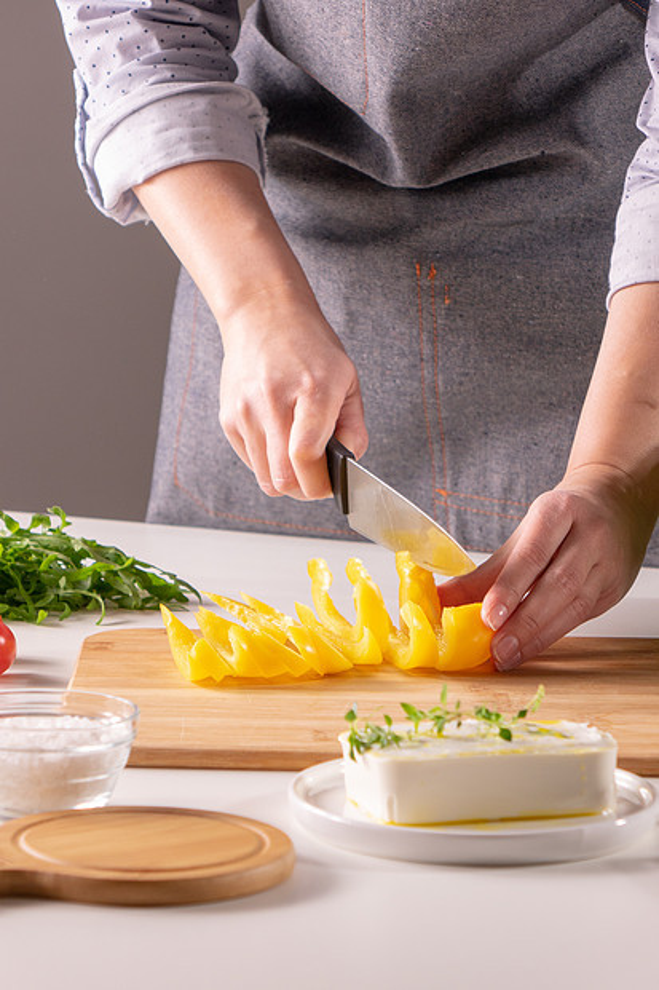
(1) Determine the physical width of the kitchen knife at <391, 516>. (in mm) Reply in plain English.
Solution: About 30 mm, judging by the image.
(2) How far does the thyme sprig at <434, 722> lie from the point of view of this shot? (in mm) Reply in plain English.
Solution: Depth: 812 mm.
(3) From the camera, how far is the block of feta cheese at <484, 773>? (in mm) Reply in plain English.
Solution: 784 mm.
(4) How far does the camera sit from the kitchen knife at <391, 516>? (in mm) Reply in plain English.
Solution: Close to 1145 mm.
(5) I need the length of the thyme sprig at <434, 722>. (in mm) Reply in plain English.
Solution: Around 76 mm long.
